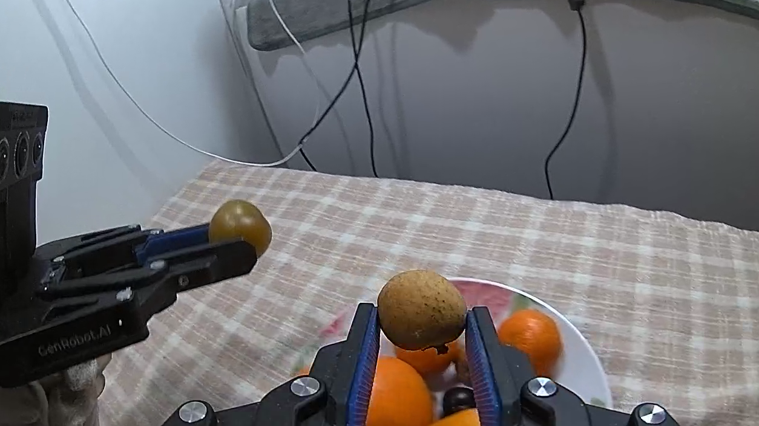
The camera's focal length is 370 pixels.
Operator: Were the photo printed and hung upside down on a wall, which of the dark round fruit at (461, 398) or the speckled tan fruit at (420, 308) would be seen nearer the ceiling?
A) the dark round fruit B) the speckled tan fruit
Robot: A
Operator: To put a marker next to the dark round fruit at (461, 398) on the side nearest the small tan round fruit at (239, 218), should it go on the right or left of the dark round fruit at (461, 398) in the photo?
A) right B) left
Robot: B
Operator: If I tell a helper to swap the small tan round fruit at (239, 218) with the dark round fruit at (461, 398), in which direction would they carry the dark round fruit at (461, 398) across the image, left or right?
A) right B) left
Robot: B
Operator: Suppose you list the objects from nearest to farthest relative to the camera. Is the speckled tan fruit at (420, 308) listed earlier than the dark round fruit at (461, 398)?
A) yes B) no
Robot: A
